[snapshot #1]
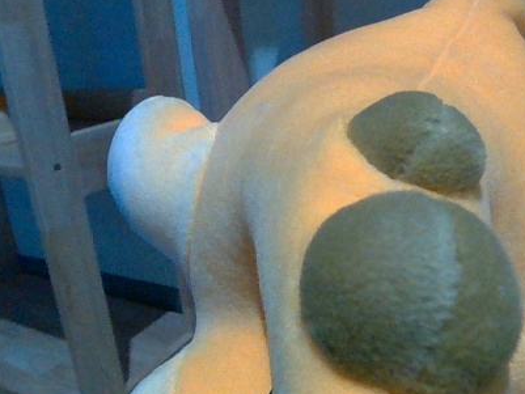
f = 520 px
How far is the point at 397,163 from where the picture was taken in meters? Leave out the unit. 0.065
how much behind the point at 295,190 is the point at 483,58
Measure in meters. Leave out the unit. 0.058
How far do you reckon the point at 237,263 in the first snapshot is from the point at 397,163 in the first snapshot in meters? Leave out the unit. 0.059
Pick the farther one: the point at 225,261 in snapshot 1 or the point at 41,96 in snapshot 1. point at 41,96 in snapshot 1
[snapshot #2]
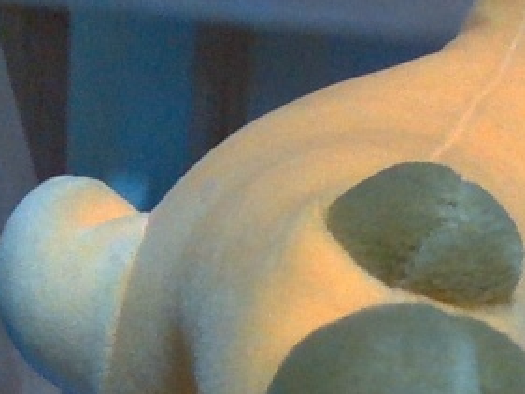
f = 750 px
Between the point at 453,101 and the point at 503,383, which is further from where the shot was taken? point at 453,101
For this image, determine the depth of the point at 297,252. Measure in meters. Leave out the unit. 0.072
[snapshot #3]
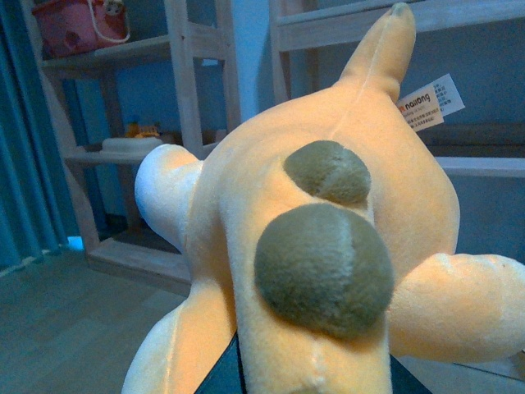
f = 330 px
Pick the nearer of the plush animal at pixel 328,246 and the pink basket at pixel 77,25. plush animal
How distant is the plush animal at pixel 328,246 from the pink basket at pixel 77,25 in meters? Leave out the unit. 1.136
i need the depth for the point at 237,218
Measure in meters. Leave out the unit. 0.078
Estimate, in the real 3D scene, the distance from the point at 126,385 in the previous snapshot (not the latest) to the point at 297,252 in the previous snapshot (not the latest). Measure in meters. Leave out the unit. 0.064
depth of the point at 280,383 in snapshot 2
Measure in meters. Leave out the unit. 0.062
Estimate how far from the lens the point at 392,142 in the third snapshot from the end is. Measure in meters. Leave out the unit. 0.066
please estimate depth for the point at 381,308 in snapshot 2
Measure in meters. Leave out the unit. 0.064
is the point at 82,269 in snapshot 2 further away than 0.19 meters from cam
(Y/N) N
